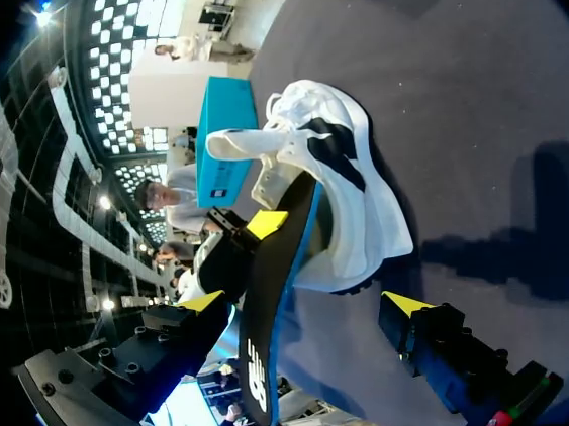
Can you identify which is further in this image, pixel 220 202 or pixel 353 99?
pixel 220 202

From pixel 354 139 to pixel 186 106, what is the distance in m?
6.091

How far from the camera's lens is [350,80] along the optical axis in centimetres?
23.4

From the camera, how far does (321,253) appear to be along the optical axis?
0.166 meters

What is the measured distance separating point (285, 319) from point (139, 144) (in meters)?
6.970

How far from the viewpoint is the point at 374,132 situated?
0.699ft

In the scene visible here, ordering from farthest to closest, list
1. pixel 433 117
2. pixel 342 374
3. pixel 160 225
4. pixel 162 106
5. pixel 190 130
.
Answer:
pixel 160 225
pixel 190 130
pixel 162 106
pixel 342 374
pixel 433 117

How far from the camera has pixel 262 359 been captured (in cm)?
11.0

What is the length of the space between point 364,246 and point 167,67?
18.841 feet

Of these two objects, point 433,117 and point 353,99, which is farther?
point 353,99

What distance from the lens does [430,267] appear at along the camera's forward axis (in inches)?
6.37

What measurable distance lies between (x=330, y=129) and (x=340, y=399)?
46.0 cm

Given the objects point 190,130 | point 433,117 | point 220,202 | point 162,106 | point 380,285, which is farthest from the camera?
point 190,130

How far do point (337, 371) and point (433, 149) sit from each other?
0.375 m

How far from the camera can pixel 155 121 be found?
187.19 inches

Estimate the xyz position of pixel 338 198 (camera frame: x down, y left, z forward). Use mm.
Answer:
(-12, -42, 164)

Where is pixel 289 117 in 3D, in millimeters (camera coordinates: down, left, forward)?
(-106, -4, 220)

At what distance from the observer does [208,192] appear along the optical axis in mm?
671

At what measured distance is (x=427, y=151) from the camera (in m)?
0.158

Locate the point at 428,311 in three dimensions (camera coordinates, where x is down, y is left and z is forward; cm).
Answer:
(3.9, -5.6, 6.4)

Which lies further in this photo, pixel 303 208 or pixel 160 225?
pixel 160 225

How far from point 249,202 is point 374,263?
500mm

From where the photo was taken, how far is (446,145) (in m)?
0.140
